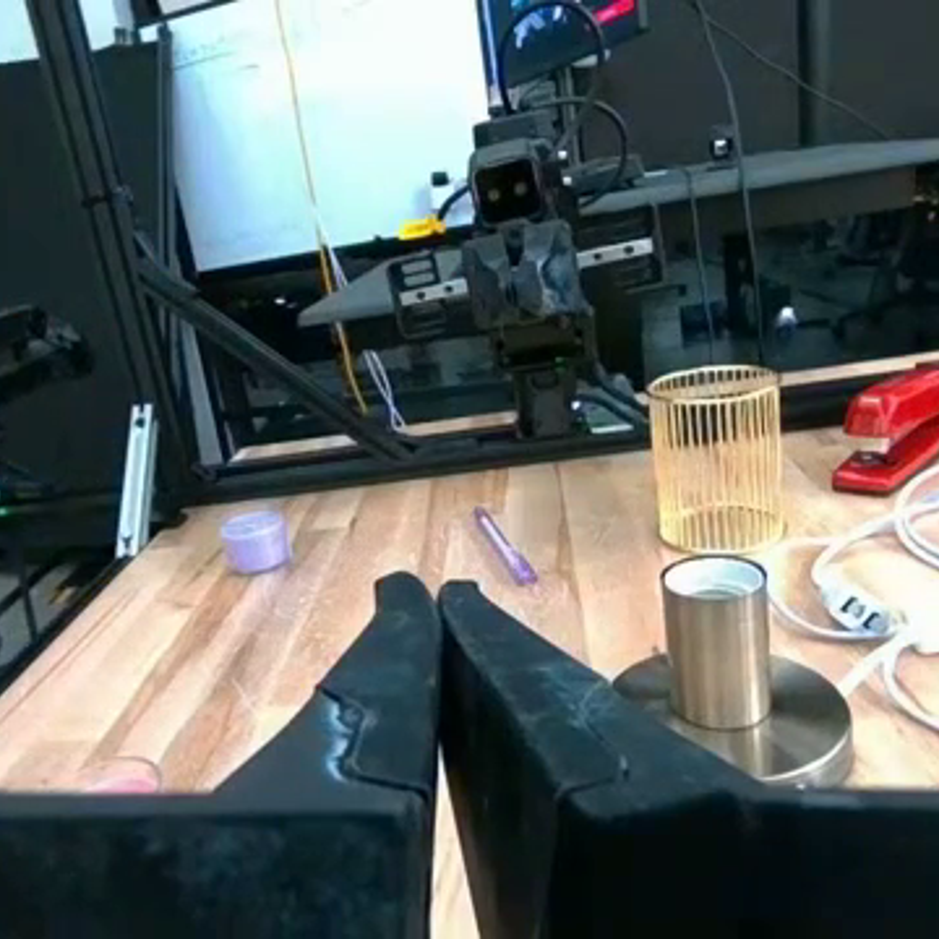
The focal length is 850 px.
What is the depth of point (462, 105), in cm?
292.5
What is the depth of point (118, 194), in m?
0.74
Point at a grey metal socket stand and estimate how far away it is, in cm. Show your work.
Position in the image: (744, 702)
Edges: (666, 619), (848, 723)
Apparent size = √((848 − 666)² + (723 − 619)²) = 210 px
Real size ≈ 8.1 cm
Depth = focal length × real size / apparent size = 850 × 8.1 / 210 = 32.8 cm
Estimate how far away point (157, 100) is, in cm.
275.9
